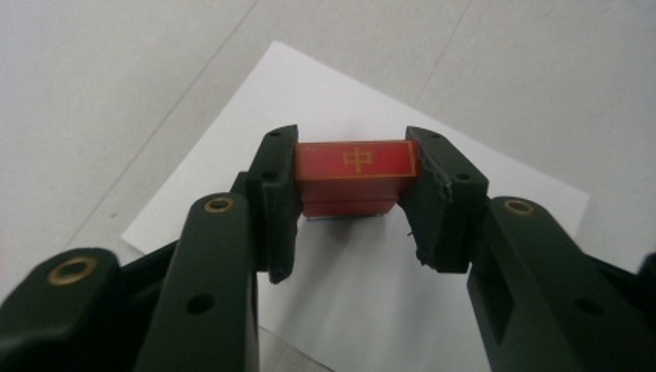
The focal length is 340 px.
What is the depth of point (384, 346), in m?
0.117
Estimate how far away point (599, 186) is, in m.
0.136
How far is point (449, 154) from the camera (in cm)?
8.6
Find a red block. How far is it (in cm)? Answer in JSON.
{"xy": [353, 174], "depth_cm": 8.0}
